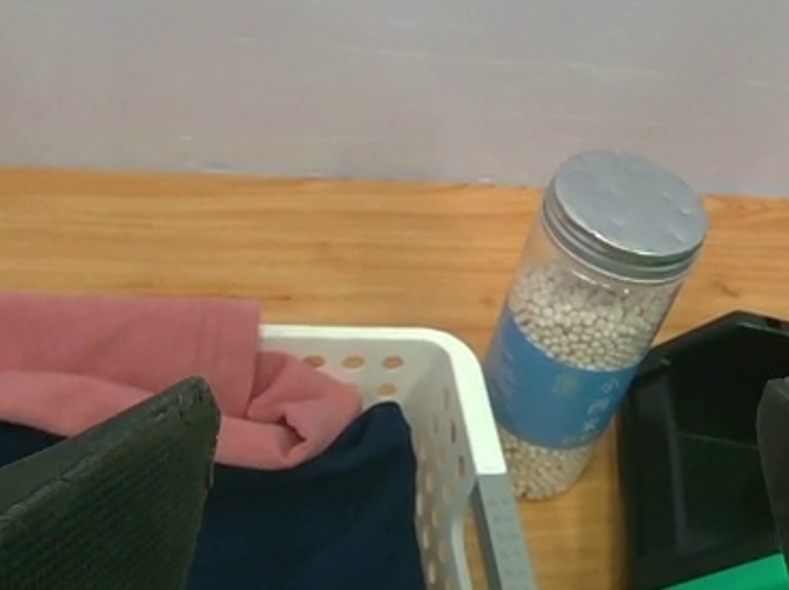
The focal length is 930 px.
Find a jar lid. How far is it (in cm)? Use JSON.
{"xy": [623, 212], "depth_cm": 31.9}
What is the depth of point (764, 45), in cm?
53.8
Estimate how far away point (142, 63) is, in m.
0.455
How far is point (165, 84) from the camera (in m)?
0.466
